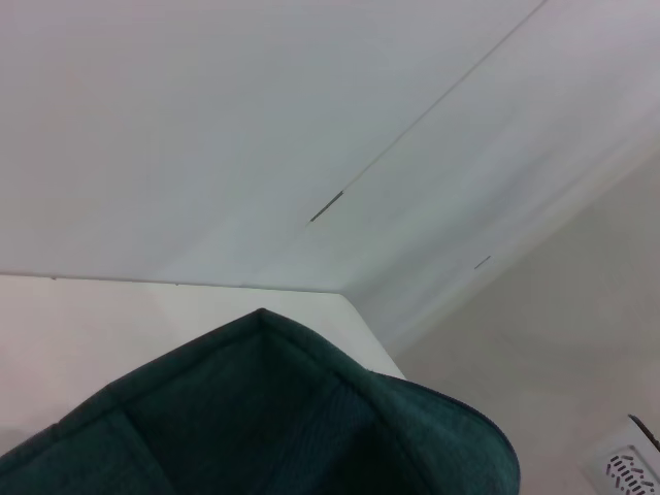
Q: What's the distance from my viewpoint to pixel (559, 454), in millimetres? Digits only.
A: 1574
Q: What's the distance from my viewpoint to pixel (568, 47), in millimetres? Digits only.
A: 640
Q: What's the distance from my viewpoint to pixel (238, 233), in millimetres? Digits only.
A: 539
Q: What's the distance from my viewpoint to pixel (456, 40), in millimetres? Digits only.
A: 494
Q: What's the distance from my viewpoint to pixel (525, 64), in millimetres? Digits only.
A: 608
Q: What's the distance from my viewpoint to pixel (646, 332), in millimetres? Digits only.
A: 1512
